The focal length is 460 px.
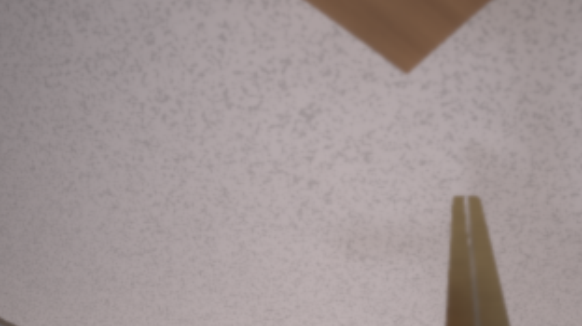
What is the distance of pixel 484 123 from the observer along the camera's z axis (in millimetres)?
136

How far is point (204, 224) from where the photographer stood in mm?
209

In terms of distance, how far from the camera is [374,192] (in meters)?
0.170

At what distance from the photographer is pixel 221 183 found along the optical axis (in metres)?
0.184

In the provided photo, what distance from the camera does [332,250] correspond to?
0.668 ft

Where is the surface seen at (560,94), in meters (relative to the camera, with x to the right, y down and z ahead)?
(0.080, -0.021, 0.121)

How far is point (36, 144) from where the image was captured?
19.5 centimetres

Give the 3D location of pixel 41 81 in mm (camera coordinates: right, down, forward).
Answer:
(-100, -30, 165)

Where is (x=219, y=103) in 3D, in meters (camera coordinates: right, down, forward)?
(-0.024, -0.020, 0.154)

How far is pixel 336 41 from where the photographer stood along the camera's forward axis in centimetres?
12.7

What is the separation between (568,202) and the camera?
153 millimetres

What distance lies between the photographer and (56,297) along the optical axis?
0.341 meters
